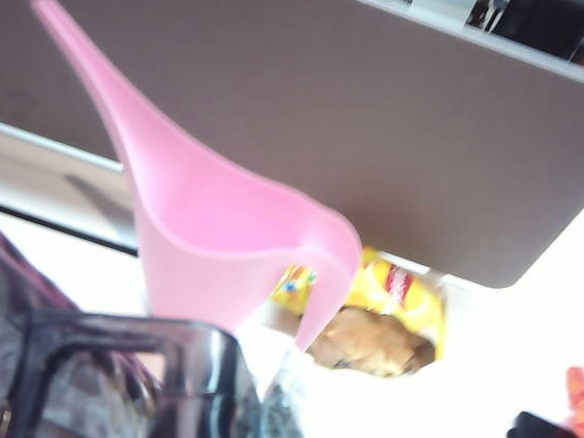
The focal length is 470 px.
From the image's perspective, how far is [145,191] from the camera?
397mm

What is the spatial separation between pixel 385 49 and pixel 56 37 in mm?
315

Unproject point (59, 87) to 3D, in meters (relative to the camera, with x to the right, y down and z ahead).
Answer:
(-0.301, -0.171, 0.623)

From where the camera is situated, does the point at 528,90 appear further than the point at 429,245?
No

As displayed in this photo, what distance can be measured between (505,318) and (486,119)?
31.8 centimetres

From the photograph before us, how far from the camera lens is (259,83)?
0.56 m

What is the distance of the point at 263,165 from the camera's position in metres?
0.63

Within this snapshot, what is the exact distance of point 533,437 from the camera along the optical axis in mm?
541

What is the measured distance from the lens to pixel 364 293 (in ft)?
1.81

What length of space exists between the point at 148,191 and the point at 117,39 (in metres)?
0.26

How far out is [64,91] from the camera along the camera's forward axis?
626 mm

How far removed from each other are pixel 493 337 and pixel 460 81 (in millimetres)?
360

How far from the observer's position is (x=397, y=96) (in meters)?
0.53

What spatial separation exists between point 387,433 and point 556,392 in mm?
260

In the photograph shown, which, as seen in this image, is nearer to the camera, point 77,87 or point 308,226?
point 308,226

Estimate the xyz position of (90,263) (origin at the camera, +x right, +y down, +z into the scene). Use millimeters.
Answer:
(-241, 53, 577)

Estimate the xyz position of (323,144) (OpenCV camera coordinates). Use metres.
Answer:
(0.040, -0.093, 0.591)

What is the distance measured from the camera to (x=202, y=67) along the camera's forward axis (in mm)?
562

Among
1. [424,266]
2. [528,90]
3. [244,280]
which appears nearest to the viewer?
[244,280]

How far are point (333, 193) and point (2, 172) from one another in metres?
0.45

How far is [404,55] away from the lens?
1.656 feet

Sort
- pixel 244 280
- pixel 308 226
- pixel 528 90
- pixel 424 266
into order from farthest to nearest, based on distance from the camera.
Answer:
pixel 424 266
pixel 528 90
pixel 308 226
pixel 244 280

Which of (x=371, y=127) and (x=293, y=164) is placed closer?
(x=371, y=127)
